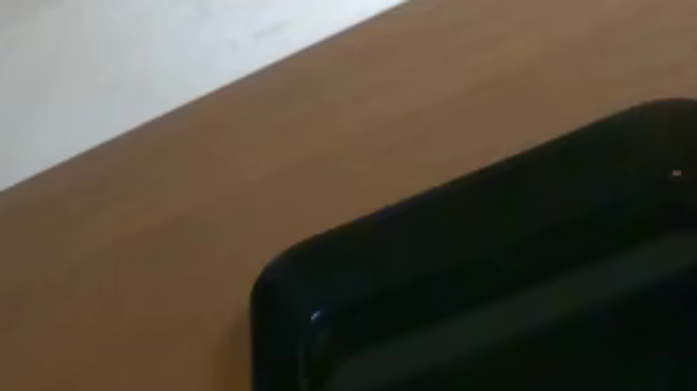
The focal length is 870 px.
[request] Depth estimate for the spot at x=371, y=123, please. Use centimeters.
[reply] 50.3 cm.
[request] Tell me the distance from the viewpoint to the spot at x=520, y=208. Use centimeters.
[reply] 34.8 cm.
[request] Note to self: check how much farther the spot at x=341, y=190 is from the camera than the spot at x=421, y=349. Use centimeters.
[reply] 11.7 cm.
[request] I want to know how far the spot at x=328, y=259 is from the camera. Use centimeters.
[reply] 35.2 cm.
